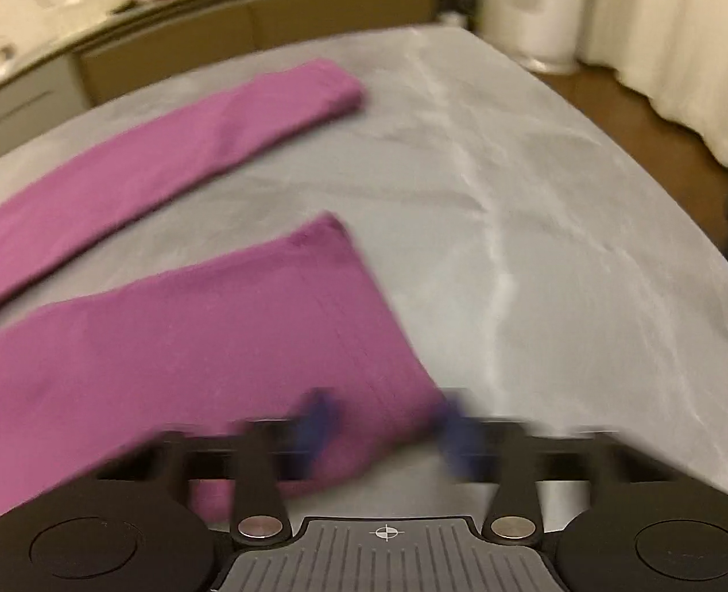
(1) Which has the lower depth value, the surface at [515, 23] or the surface at [217, 296]? Tell me briefly.
Solution: The surface at [217, 296], by the look of it.
(2) Between the surface at [256, 181] and the surface at [674, 164], which is further from where the shot was taken? Tell me briefly.
Solution: The surface at [674, 164] is deeper.
(3) From where the camera stands, is the surface at [552, 72] or the surface at [436, 170] closer? Tell me briefly.
Solution: The nearer one is the surface at [436, 170].
(4) Need depth of the surface at [492, 101] from the camera. Tell me briefly.
Solution: That's 37.1 cm.
(5) Judging from the image, how far is the surface at [436, 170] from the surface at [552, 72]? Tell me briefly.
Solution: Estimated: 157.5 cm.
(6) what is distance between the surface at [674, 164] and the surface at [515, 23]
Tell me briefly.
Solution: It's about 82.2 cm.
